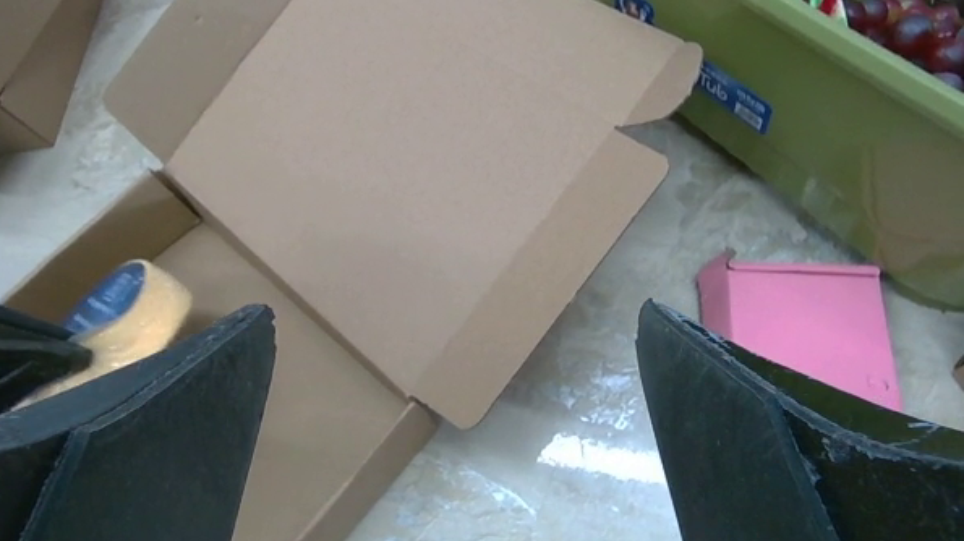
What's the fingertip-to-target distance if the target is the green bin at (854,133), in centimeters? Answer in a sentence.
The distance from the fingertips to the green bin at (854,133) is 24.2 cm.
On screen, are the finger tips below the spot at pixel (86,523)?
No.
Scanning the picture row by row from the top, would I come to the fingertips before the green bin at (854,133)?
No.
